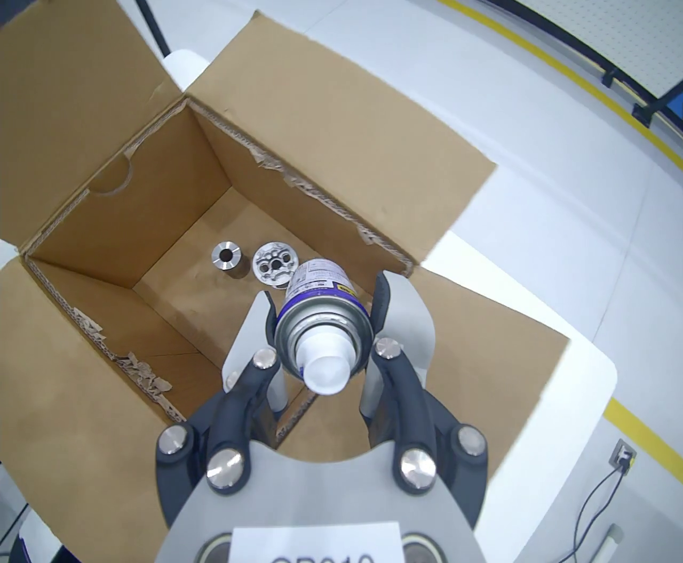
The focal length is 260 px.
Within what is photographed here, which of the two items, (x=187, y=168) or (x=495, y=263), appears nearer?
(x=187, y=168)

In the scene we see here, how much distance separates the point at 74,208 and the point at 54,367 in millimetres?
164

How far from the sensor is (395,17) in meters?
1.430

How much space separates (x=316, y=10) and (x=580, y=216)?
1859 mm

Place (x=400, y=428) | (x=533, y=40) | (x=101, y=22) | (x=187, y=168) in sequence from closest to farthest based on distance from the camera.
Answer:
(x=400, y=428), (x=101, y=22), (x=187, y=168), (x=533, y=40)

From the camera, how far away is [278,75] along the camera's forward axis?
252 mm

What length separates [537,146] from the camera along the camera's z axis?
4.093 feet

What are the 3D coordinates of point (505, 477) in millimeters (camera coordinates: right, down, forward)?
(239, 267, 338)

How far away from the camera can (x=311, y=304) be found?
0.104 m

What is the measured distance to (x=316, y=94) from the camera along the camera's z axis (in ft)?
0.814

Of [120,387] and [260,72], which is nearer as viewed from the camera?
[120,387]

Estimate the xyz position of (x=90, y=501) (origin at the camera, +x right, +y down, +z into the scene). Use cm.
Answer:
(-18.0, 16.3, 17.8)

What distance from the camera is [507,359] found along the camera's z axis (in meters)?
0.178

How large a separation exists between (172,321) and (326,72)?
14.44 inches

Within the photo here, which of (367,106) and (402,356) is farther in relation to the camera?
(367,106)

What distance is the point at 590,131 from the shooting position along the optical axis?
1.290m

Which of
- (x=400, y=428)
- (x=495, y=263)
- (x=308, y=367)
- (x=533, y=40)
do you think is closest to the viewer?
(x=400, y=428)

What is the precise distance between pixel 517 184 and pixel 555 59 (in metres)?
1.061

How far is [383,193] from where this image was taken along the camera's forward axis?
0.779ft

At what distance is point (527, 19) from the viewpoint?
4.491 feet

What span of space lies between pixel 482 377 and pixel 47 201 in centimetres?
41.6

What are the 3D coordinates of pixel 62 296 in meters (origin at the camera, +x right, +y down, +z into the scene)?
(-0.251, 0.012, 0.230)

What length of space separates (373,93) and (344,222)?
13.2 centimetres
